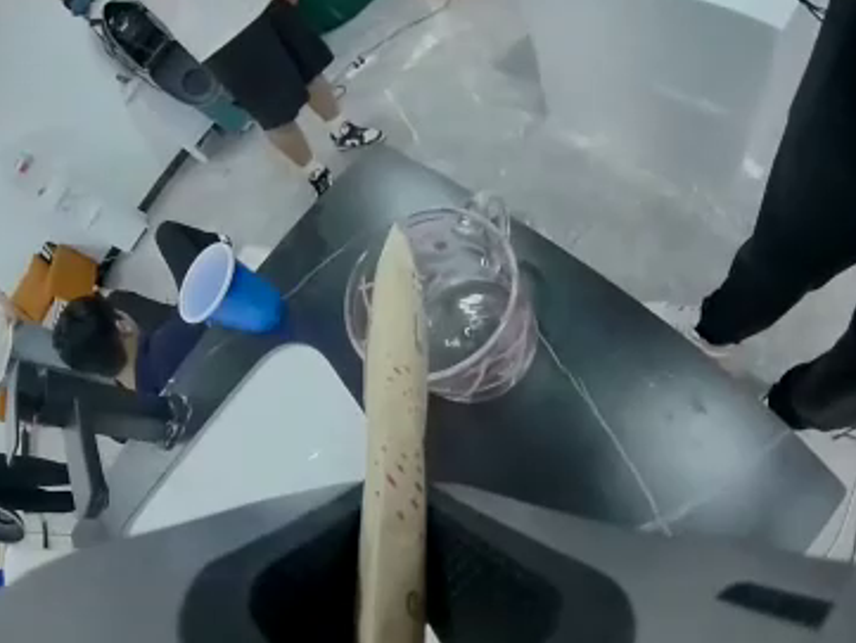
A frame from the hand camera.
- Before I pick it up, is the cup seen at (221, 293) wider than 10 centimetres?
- no
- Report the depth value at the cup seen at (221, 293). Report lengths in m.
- about 0.266 metres
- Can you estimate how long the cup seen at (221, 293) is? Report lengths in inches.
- about 3.4 inches
